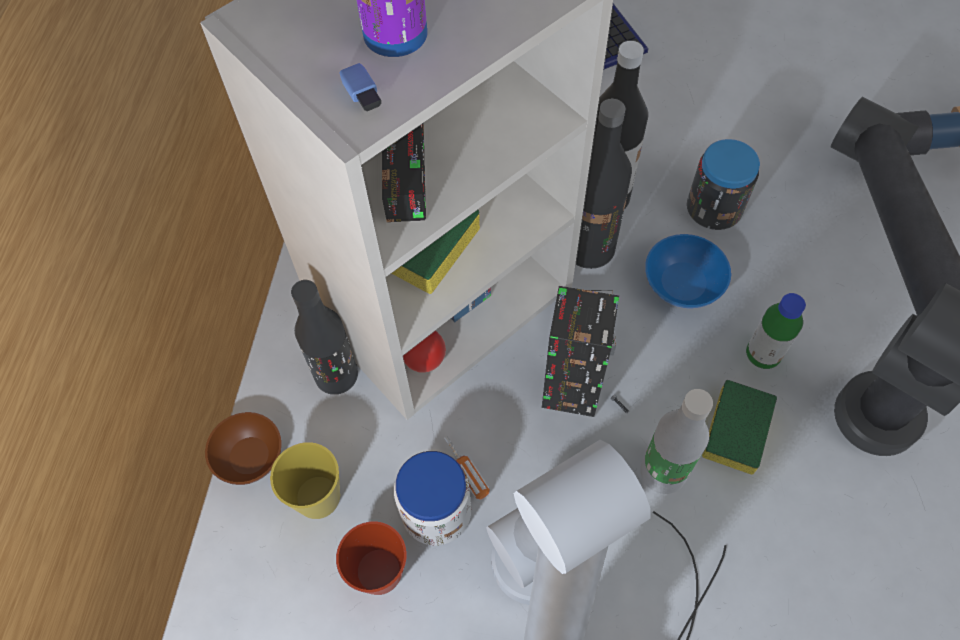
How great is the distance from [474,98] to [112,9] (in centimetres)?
45.2

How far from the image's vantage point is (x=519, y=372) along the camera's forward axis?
1228mm

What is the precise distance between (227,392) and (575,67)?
95.1 centimetres

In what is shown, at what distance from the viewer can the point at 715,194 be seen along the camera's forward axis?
1.256 meters

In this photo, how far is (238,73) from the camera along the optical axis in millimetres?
795

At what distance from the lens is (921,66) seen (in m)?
1.476

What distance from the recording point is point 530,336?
1.253m

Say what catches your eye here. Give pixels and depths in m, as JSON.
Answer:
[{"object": "sponge", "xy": [740, 427], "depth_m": 1.151}, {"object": "plug", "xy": [360, 86], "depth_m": 0.737}]

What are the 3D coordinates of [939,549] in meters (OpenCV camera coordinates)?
(0.567, 0.283, 1.104)

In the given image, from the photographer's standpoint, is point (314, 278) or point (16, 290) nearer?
point (16, 290)

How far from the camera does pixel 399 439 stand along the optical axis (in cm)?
118.5

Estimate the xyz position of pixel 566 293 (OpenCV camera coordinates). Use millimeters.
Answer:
(101, -31, 1043)

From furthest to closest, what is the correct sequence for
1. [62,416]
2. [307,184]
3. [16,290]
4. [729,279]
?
[729,279]
[62,416]
[16,290]
[307,184]

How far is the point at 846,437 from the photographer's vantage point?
1168mm

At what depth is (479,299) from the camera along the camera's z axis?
1.251m

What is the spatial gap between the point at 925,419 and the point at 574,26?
2.266 ft

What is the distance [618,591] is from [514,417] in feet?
0.848

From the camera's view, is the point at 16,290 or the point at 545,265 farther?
the point at 545,265
